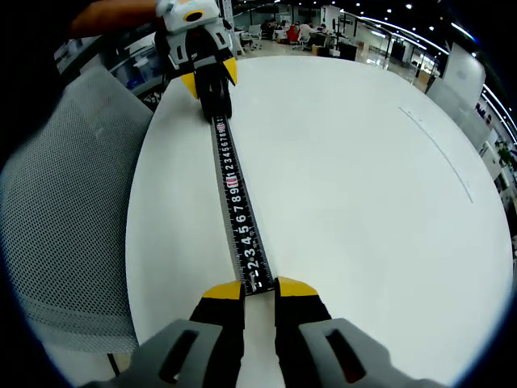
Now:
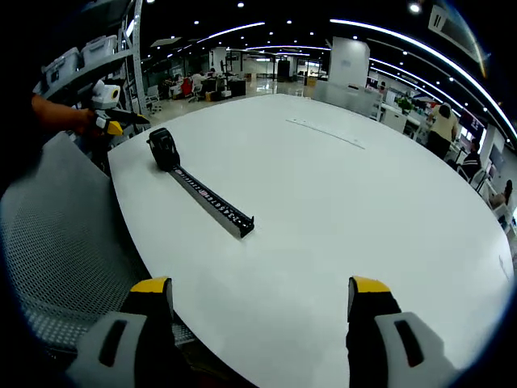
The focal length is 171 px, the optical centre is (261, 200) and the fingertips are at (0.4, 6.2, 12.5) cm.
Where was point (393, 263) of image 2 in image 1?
out of view
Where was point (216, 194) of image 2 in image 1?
[248, 193]
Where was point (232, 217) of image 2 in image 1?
[250, 254]
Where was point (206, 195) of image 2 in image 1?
[234, 188]
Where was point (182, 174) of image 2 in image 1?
[224, 134]
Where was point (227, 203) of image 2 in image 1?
[255, 223]
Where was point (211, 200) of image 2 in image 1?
[236, 202]
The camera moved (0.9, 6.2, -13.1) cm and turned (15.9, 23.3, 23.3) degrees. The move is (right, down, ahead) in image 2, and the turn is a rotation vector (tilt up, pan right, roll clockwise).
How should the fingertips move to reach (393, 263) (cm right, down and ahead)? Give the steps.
In image 1: out of view, so can't triangulate
Depth ≈ 18.5 cm
Right of the camera ≈ 19.4 cm
Down from the camera ≈ 9.2 cm
From the fingertips = (right, down, depth) - fingertips = (19.4, 9.2, 18.5) - (0.4, 6.2, 12.5) = (19.0, 3.0, 6.0) cm
Is that point where the fingertips would close? no
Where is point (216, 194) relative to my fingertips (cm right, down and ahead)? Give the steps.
In image 1: (248, 193)
Lens distortion: small
Without the rotation = (248, 193) rotated by (-15.9, -23.3, -23.3) degrees = (180, 265)
Disparity in y = 265 - 194 = 71 px
Pixels from centre = 265 - 200 = 65 px
Depth = (focal length * move down - pixels from centre * move ahead) / disparity = (171 * 6.2 - 65 * (-13.1)) / 71 = (1060.2 - (-851.5)) / 71 = 1911.7 / 71 = 26.9 cm
Right of the camera ≈ -7.3 cm
Down from the camera ≈ -1.0 cm
From the fingertips = (right, down, depth) - fingertips = (-7.3, -1.0, 26.9) - (0.4, 6.2, 12.5) = (-7.7, -7.2, 14.4) cm
Is that point where the fingertips would close? no
